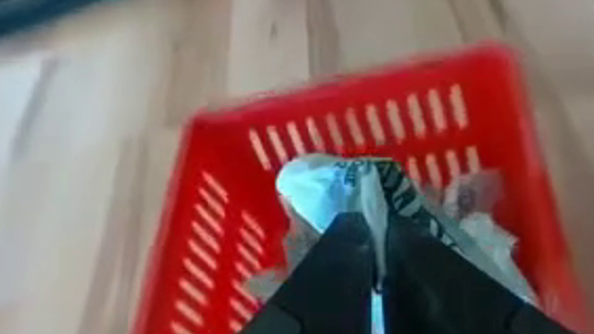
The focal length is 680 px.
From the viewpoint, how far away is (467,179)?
0.217 metres

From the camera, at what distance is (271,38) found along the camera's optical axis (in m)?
0.350

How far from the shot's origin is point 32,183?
0.346 meters

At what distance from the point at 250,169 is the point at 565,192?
0.357ft

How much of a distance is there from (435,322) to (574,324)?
0.275ft

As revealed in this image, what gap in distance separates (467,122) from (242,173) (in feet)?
0.263

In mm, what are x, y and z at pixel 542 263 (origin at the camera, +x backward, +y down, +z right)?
(-164, 23, 59)

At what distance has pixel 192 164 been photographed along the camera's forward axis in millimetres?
226

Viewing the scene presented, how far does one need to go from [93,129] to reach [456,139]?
0.207 metres

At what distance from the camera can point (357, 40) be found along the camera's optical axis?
32.4cm

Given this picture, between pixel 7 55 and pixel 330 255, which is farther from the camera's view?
pixel 7 55

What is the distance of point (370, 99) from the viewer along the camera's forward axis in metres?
0.221

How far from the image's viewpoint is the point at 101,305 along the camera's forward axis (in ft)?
0.904

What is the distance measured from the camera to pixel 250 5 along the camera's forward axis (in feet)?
1.245

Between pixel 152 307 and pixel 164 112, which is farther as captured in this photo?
pixel 164 112

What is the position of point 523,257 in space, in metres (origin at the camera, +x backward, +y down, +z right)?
(-0.189, 0.025, 0.063)

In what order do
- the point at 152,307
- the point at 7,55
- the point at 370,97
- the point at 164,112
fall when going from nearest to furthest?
the point at 152,307 < the point at 370,97 < the point at 164,112 < the point at 7,55
